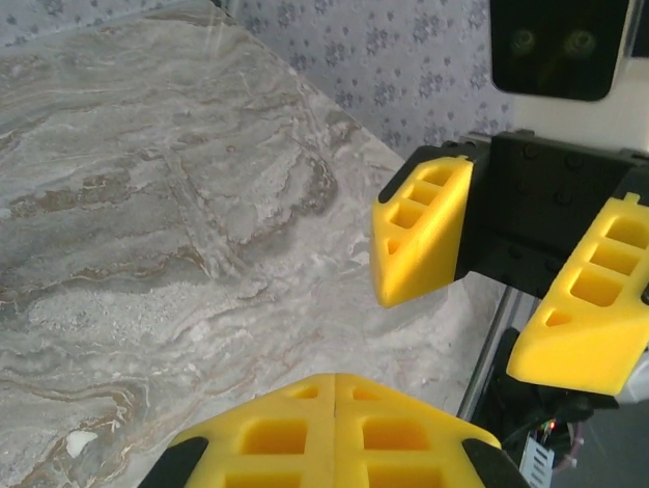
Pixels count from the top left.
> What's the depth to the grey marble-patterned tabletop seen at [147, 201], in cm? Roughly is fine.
47 cm.
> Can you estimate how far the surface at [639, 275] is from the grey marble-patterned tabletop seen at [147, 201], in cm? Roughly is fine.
47 cm.
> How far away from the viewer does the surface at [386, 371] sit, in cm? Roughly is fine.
48 cm.
